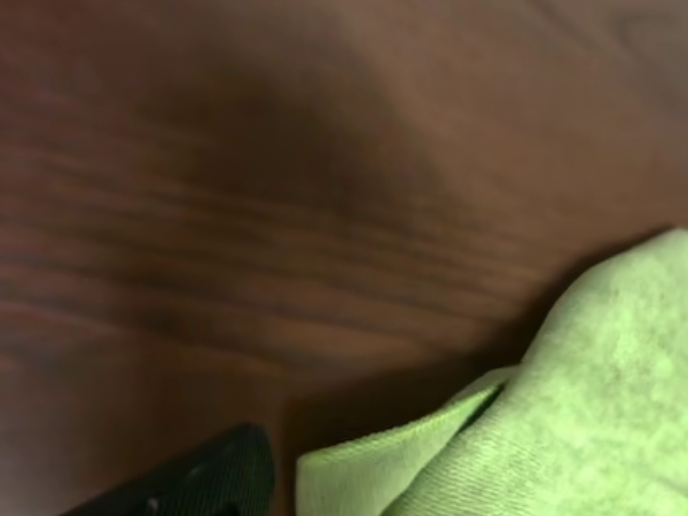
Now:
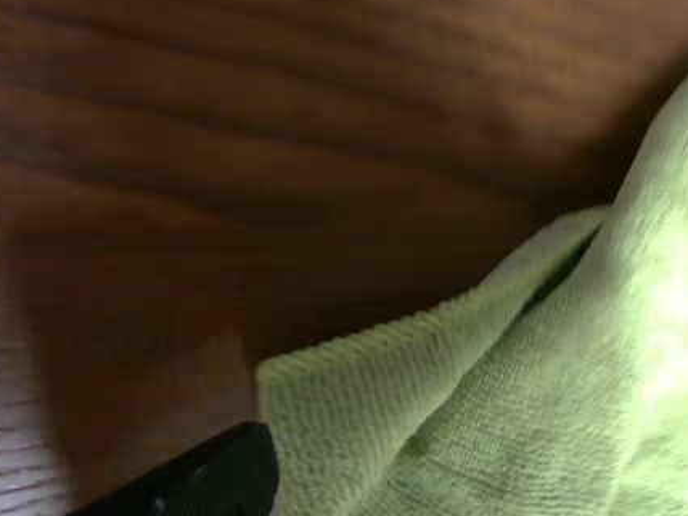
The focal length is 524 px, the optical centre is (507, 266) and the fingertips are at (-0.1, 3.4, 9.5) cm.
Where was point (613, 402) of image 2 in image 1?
[519, 498]
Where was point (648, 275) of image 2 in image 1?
[542, 410]
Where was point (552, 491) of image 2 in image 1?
out of view
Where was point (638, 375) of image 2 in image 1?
[540, 480]
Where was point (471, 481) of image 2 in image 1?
out of view
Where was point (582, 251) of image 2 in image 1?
[498, 392]
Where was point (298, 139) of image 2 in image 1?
[326, 321]
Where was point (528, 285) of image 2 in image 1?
[464, 412]
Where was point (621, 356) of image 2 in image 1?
[524, 464]
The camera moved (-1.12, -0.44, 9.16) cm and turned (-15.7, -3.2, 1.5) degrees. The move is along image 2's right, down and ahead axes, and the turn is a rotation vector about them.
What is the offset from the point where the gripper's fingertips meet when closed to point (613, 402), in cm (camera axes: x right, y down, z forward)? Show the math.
Match in image 1: (519, 498)
Lens distortion: small
Corrected for the turn = (519, 498) rotated by (15.7, 3.2, -1.5) degrees = (550, 341)
Parallax in x = 550 - 613 = -63 px
Pixels from centre = 550 - 507 = 43 px
Depth = (focal length * move right - pixels from centre * move ahead) / parallax = (524 * (-1.12) - 43 * 9.16) / (-63) = (-586.88 - 393.88) / (-63) = -980.76 / (-63) = 15.6 cm
Right of the camera = (x - centre x) * depth / focal length = (613 - 507) * 15.6 / 524 = 3.2 cm
Down from the camera = (y - centre y) * depth / focal length = (402 - 266) * 15.6 / 524 = 4.0 cm
From the fingertips = (right, down, depth) - fingertips = (3.2, 4.0, 15.6) - (-0.1, 3.4, 9.5) = (3.3, 0.6, 6.1) cm
Is that point where the fingertips would close? no
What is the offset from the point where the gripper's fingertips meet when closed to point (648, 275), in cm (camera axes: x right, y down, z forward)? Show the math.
Match in image 1: (542, 410)
Lens distortion: small
Corrected for the turn = (542, 410) rotated by (15.7, 3.2, -1.5) degrees = (572, 262)
Parallax in x = 572 - 648 = -76 px
Pixels from centre = 572 - 507 = 65 px
Depth = (focal length * move right - pixels from centre * move ahead) / parallax = (524 * (-1.12) - 65 * 9.16) / (-76) = (-586.88 - 595.4) / (-76) = -1182.28 / (-76) = 15.6 cm
Right of the camera = (x - centre x) * depth / focal length = (648 - 507) * 15.6 / 524 = 4.2 cm
Down from the camera = (y - centre y) * depth / focal length = (275 - 266) * 15.6 / 524 = 0.3 cm
From the fingertips = (right, down, depth) - fingertips = (4.2, 0.3, 15.6) - (-0.1, 3.4, 9.5) = (4.3, -3.1, 6.1) cm
Is that point where the fingertips would close? no
